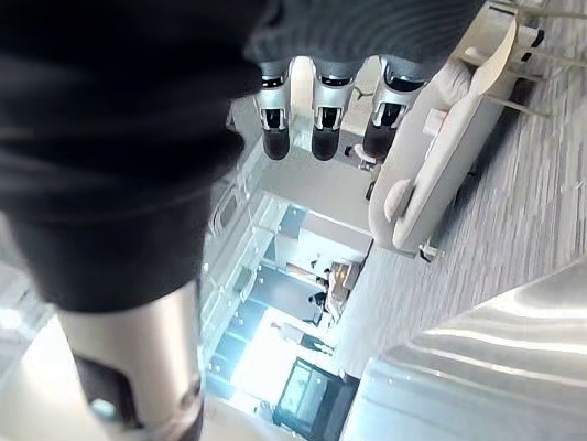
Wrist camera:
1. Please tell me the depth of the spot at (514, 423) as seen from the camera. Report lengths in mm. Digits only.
297
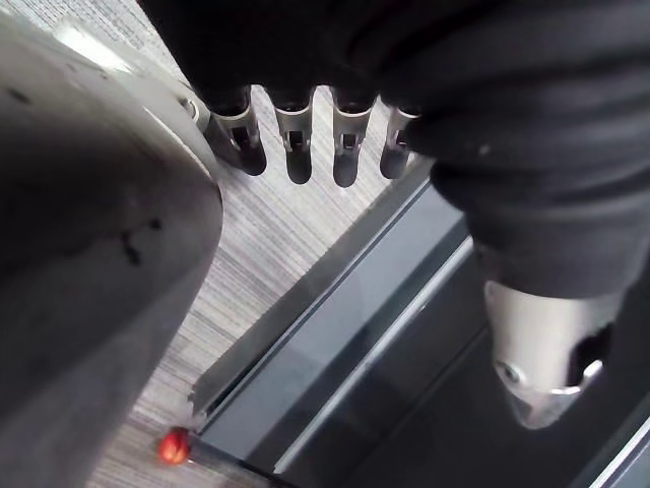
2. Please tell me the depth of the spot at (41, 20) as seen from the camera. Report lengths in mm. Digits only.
440
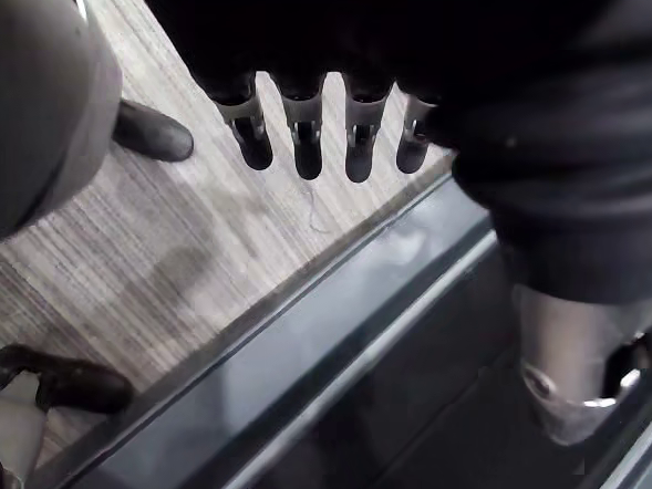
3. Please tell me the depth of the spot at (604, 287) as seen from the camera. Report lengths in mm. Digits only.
64
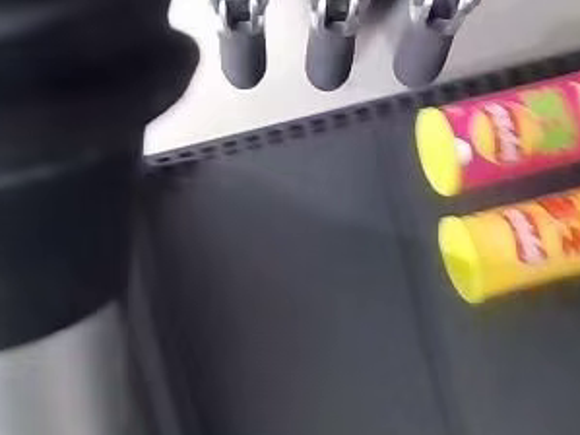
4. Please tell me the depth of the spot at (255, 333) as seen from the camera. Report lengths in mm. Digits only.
552
